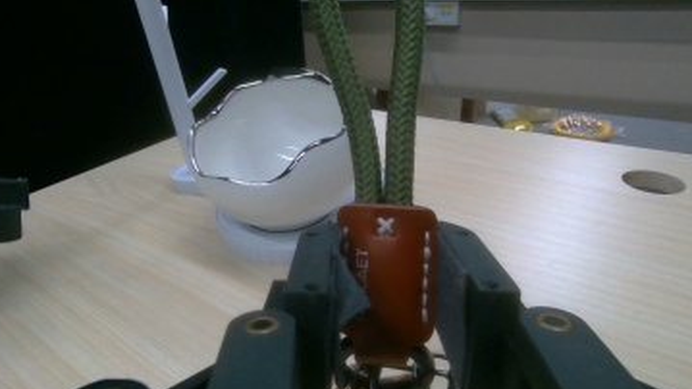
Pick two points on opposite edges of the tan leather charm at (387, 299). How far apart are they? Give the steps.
True size ≈ 3.3 cm
Endpoints: (387, 205), (387, 364)
Apparent size = 364 - 205 = 159 px
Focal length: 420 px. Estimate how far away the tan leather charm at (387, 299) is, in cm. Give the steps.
Depth = focal length · true size / apparent size = 420 · 3.3 / 159 = 8.7 cm
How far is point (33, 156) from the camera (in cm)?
80.2
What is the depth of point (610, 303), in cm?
25.5
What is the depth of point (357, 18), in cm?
164.4
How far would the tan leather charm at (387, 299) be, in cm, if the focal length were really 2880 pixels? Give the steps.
Depth = focal length · true size / apparent size = 2880 · 3.3 / 159 = 59.8 cm
